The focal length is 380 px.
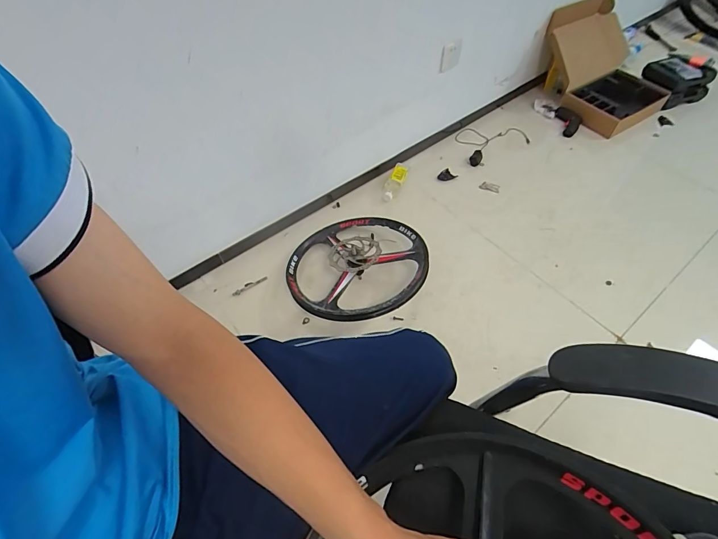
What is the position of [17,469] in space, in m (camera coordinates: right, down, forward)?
(-0.228, 0.134, 0.253)

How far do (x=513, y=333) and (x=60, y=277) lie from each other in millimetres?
989

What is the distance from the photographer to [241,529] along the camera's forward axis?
1.280ft

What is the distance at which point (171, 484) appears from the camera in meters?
0.376

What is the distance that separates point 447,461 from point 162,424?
30.9 cm

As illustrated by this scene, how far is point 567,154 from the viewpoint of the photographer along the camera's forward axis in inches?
57.82

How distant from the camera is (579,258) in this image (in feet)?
3.878

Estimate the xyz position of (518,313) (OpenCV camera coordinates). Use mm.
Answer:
(450, 123, 1061)

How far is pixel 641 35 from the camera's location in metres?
1.989

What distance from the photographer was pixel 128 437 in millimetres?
359

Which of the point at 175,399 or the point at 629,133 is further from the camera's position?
the point at 629,133

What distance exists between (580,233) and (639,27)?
5.665 ft

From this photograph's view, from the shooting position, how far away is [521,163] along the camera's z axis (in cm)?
146.5

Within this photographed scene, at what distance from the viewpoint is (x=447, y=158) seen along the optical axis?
4.956 ft

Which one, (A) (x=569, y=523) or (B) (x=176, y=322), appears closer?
(B) (x=176, y=322)

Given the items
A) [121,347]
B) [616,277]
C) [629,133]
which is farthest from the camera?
[629,133]

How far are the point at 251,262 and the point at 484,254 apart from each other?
2.424 feet

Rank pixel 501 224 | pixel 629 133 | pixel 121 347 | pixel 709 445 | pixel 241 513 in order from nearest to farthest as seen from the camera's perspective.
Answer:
1. pixel 121 347
2. pixel 241 513
3. pixel 709 445
4. pixel 501 224
5. pixel 629 133

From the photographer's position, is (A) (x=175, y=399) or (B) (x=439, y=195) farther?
(B) (x=439, y=195)

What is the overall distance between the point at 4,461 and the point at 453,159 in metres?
1.494

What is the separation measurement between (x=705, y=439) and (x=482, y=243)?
72.1cm

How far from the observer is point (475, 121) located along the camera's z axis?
1689 millimetres

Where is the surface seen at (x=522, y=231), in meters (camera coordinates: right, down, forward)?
(0.556, -0.131, 1.285)
